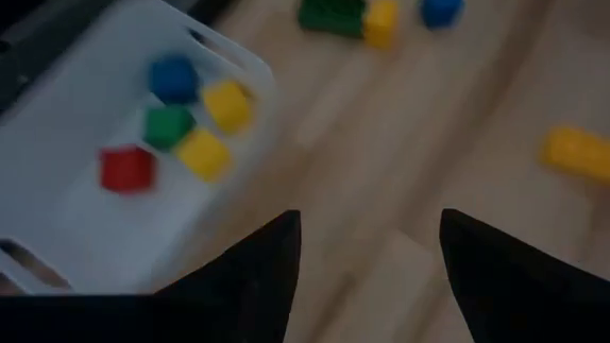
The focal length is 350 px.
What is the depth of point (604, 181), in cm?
28.3
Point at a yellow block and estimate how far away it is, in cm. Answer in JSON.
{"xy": [585, 154], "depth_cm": 28.1}
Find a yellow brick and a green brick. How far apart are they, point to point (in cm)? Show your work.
Yellow brick: pixel (202, 152), depth ≈ 26.6 cm
Green brick: pixel (171, 121), depth ≈ 26.9 cm
Difference across the image ≈ 3.5 cm
Depth difference = 26.9 - 26.6 = 0.3 cm
Total distance = √(difference across the image² + depth difference²) = √(3.5² + 0.3²) = 3.5 cm
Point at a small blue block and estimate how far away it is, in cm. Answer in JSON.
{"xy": [173, 75], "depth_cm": 28.1}
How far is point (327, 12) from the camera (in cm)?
31.5
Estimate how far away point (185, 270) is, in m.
0.275
